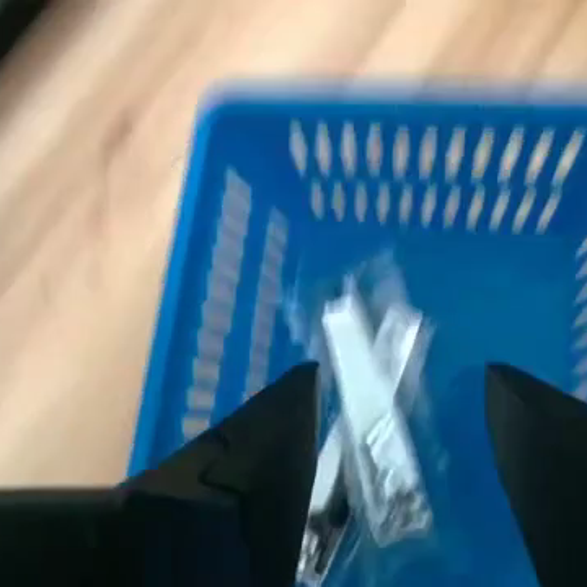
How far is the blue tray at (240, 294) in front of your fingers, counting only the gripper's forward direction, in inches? 1.6 inches
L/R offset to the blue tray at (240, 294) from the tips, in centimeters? 4.2 centimeters to the left
